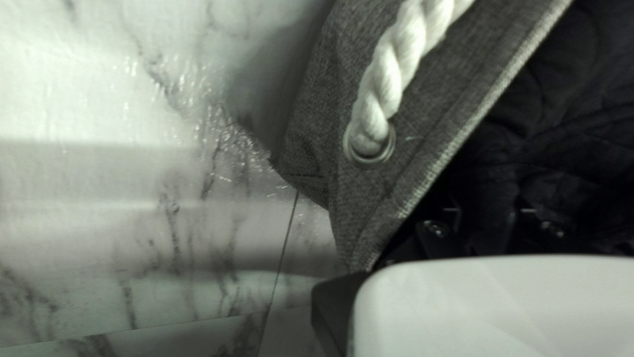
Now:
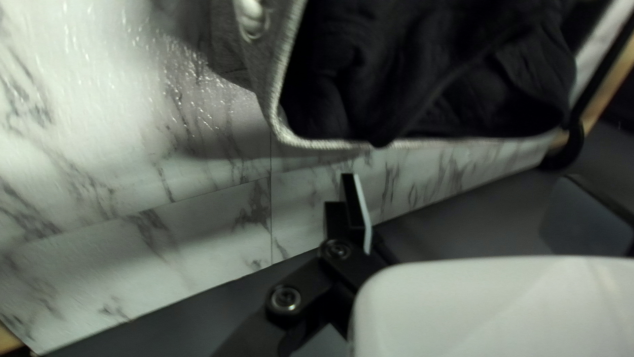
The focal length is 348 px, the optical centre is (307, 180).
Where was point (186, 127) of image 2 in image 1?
[175, 244]
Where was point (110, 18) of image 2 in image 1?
[108, 109]
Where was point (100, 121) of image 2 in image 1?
[61, 224]
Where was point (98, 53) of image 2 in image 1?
[81, 147]
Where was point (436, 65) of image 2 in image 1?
hidden
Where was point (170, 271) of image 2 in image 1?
out of view
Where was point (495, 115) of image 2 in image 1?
hidden
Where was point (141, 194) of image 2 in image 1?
[94, 316]
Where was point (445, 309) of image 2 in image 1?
on the gripper
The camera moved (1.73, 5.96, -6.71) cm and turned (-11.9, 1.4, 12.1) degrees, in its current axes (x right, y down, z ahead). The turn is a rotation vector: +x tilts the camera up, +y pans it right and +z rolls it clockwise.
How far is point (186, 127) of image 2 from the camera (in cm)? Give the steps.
Same point in image 1: (175, 244)
Lens distortion: small
With the camera's turn undone = (175, 244) rotated by (11.9, -1.4, -12.1) degrees = (177, 198)
Disparity in y = 198 - 127 = 71 px
Pixels from centre = 198 - 180 = 18 px
Depth = (focal length * move down - pixels from centre * move ahead) / disparity = (348 * 5.96 - 18 * (-6.71)) / 71 = (2074.08 - (-120.78)) / 71 = 2194.86 / 71 = 30.9 cm
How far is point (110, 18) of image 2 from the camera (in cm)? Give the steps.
Same point in image 1: (108, 109)
Lens distortion: small
With the camera's turn undone = (108, 109) rotated by (11.9, -1.4, -12.1) degrees = (66, 77)
Disparity in y = 77 - 18 = 59 px
Pixels from centre = 77 - 180 = -103 px
Depth = (focal length * move down - pixels from centre * move ahead) / disparity = (348 * 5.96 - (-103) * (-6.71)) / 59 = (2074.08 - 691.13) / 59 = 1382.95 / 59 = 23.4 cm
